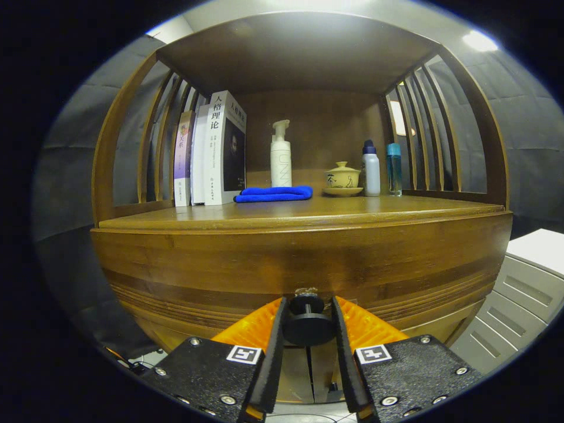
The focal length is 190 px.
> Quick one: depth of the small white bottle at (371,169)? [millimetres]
357 mm
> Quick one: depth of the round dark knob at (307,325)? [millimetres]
106 mm
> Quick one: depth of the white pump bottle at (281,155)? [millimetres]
382 mm
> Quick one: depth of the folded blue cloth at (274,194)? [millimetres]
350 mm
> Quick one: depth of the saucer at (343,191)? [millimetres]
368 mm
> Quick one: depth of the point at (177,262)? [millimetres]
153 mm
